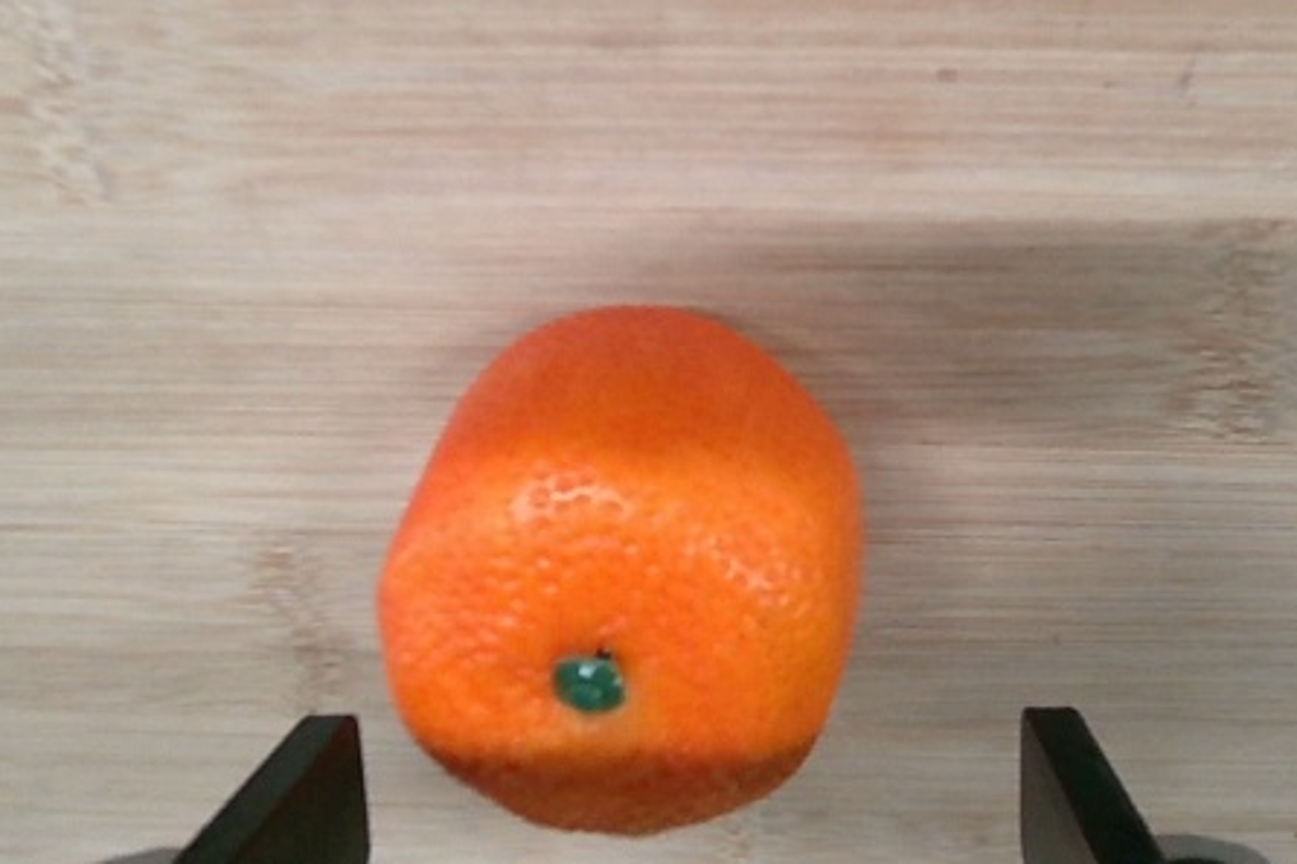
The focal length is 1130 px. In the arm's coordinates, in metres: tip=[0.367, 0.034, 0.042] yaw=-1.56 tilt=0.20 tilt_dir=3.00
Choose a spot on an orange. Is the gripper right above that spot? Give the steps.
Orange: pixel (620, 568)
Where the gripper would land: (696, 784)
Offset right in the picture: about -0.007 m
Offset up in the picture: about 0.045 m
Picture right, in the arm's axes = (cos(yaw), sin(yaw)) = (cos(-1.56), sin(-1.56)) = (0.011, -1.000)
Picture up, in the arm's axes = (-sin(yaw), cos(yaw)) = (1.000, 0.011)
Move = offset right * picture right + offset up * picture up = -0.007 * (0.011, -1.000) + 0.045 * (1.000, 0.011) = (0.045, 0.007) m
New position = tip + move = (0.367, 0.034) + (0.045, 0.007) = (0.412, 0.041) m
Length of the move = sqrt(0.045^2 + 0.007^2) = 0.046 m
Lined up (within 0.02 m)? 0.046 >= 0.02, so no
